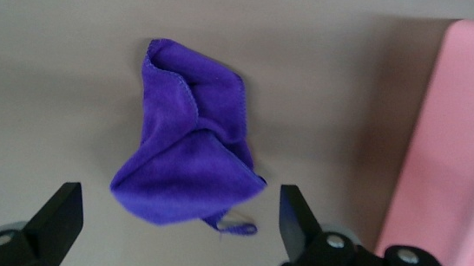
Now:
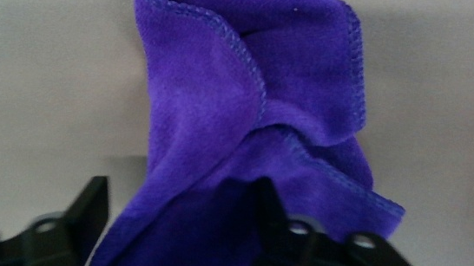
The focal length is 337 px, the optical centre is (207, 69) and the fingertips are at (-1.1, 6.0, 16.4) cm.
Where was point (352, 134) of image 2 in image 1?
[241, 139]
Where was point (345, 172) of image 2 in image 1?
[238, 157]
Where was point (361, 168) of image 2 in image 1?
[246, 157]
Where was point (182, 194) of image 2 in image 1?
[156, 155]
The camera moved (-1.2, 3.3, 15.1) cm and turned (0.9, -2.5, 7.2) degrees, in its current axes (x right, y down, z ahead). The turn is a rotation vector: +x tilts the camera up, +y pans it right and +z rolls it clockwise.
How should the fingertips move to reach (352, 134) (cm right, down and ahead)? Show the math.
In image 1: (241, 139)
Lens distortion: small
Without the rotation = (241, 139) rotated by (-0.9, 2.5, -7.2) degrees = (265, 139)
Disparity in x = 265 - 352 = -87 px
Pixels from centre = 265 - 207 = 58 px
Depth = (focal length * move right - pixels from centre * move ahead) / disparity = (337 * (-1.2) - 58 * 15.1) / (-87) = (-404.4 - 875.8) / (-87) = -1280.2 / (-87) = 14.7 cm
Right of the camera = (x - centre x) * depth / focal length = (352 - 207) * 14.7 / 337 = 6.3 cm
Down from the camera = (y - centre y) * depth / focal length = (134 - 69) * 14.7 / 337 = 2.8 cm
Offset = (right, down, depth) - fingertips = (6.3, 2.8, 14.7) - (-1.1, 6.0, 16.4) = (7.4, -3.2, -1.7) cm
Would the fingertips close on that exact spot? no
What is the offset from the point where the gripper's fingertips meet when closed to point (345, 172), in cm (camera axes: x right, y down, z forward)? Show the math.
In image 1: (238, 157)
Lens distortion: small
Without the rotation = (238, 157) rotated by (-0.9, 2.5, -7.2) degrees = (264, 158)
Disparity in x = 264 - 345 = -81 px
Pixels from centre = 264 - 207 = 57 px
Depth = (focal length * move right - pixels from centre * move ahead) / disparity = (337 * (-1.2) - 57 * 15.1) / (-81) = (-404.4 - 860.7) / (-81) = -1265.1 / (-81) = 15.6 cm
Right of the camera = (x - centre x) * depth / focal length = (345 - 207) * 15.6 / 337 = 6.4 cm
Down from the camera = (y - centre y) * depth / focal length = (172 - 69) * 15.6 / 337 = 4.8 cm
Offset = (right, down, depth) - fingertips = (6.4, 4.8, 15.6) - (-1.1, 6.0, 16.4) = (7.5, -1.2, -0.8) cm
Would the fingertips close on that exact spot? no
